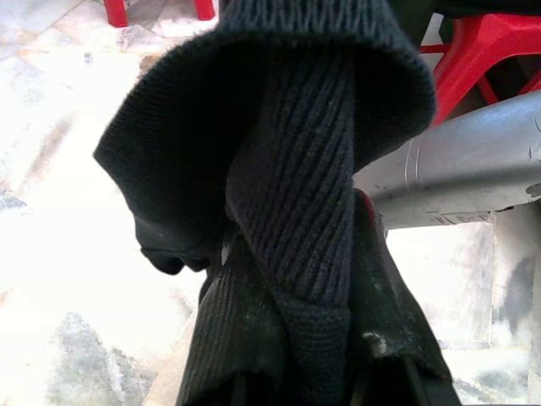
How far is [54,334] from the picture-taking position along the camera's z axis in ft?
2.399

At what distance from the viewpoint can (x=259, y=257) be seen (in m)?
0.061

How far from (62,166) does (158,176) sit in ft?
3.109

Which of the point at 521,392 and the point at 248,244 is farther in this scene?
the point at 521,392

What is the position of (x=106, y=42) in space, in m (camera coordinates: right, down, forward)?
(-0.489, -0.473, 1.020)

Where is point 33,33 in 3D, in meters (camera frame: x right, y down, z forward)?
(-0.699, -0.495, 1.013)

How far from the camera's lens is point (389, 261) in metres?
0.066

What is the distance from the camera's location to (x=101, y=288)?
77.1cm

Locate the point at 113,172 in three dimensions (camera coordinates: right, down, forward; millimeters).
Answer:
(-33, -6, 72)

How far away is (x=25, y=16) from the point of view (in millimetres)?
1034

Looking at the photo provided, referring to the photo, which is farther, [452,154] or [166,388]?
[166,388]

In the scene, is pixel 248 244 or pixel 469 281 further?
pixel 469 281

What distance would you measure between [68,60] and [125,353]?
2.687ft

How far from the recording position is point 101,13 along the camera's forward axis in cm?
105.9

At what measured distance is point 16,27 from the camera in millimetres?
1017

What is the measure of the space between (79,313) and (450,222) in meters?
0.762

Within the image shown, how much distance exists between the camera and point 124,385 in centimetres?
70.6

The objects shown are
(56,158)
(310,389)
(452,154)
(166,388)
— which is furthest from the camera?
(56,158)

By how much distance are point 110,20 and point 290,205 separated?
4.015 feet

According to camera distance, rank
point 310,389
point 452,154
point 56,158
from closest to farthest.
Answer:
point 310,389
point 452,154
point 56,158

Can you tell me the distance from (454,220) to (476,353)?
0.721m

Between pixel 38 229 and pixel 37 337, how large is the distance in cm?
24.1

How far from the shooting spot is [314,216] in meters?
0.056
